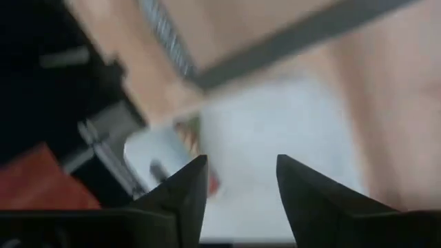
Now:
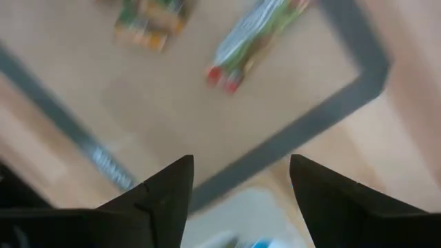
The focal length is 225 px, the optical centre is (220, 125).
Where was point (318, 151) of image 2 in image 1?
[410, 26]
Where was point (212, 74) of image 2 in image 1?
out of view
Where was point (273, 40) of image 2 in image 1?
out of view
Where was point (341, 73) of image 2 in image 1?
out of view
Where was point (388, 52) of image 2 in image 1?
out of view
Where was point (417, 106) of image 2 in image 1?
out of view
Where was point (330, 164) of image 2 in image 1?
[418, 50]
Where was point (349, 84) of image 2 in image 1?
out of view
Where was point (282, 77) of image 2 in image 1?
out of view
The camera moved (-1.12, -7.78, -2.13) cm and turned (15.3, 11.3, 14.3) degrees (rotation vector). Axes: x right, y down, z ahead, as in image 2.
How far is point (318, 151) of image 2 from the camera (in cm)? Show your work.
In image 1: (410, 26)
Lens distortion: small
Without the rotation = (410, 26) rotated by (-15.3, -11.3, -14.3) degrees = (315, 69)
Shift in y = 69 − 151 = -82 px
Pixels from centre = 69 − 125 = -56 px
Depth = (focal length × move down − pixels from centre × move ahead) ÷ shift = (225 × (-7.78) − (-56) × (-2.13)) ÷ (-82) = (-1750.5 − 119.28) ÷ (-82) = -1869.78 ÷ (-82) = 22.8 cm
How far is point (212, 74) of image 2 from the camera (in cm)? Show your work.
In image 1: out of view, so can't triangulate
Estimated depth ≈ 18.8 cm
